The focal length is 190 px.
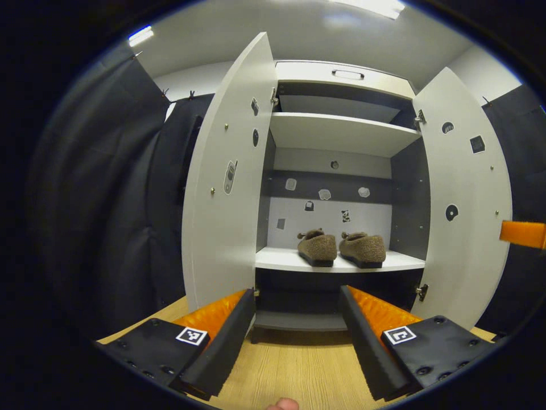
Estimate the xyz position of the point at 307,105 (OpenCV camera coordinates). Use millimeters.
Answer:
(119, -426, 583)

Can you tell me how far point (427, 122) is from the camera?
0.330 m

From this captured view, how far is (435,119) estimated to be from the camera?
28.9 cm

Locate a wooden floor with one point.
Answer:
(297,364)

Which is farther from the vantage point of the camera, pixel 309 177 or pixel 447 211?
pixel 309 177

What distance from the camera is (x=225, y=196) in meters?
0.255

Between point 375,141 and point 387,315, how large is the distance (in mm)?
626

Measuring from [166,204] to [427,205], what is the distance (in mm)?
1162

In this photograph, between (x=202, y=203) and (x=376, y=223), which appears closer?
(x=202, y=203)

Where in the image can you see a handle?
(347,74)

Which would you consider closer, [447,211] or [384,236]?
[447,211]

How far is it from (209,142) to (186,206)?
86mm

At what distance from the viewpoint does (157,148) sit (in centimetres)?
85.7

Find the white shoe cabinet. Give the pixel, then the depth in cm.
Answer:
[340, 134], 53.2 cm

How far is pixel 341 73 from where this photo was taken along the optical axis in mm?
421

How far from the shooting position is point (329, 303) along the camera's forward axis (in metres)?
0.546

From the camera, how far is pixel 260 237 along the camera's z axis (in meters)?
0.582

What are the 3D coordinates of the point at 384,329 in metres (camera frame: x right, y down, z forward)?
(0.061, 0.082, 0.066)

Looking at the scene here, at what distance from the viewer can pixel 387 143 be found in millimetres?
514

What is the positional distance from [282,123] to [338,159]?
29.5 centimetres
